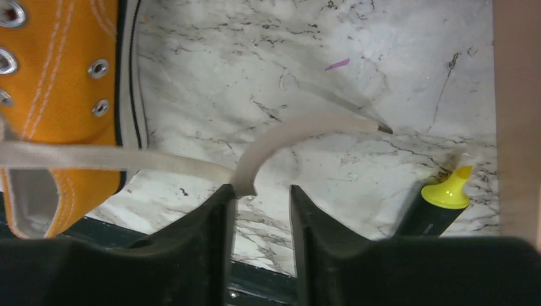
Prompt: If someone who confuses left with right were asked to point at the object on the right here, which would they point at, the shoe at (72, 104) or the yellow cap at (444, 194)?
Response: the shoe

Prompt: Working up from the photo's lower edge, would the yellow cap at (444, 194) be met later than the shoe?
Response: no

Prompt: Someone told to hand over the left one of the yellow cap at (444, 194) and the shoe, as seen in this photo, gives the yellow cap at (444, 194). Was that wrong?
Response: yes

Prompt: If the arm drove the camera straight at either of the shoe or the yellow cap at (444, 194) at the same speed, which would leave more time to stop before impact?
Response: the yellow cap

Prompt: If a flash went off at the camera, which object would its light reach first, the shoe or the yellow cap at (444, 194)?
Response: the shoe

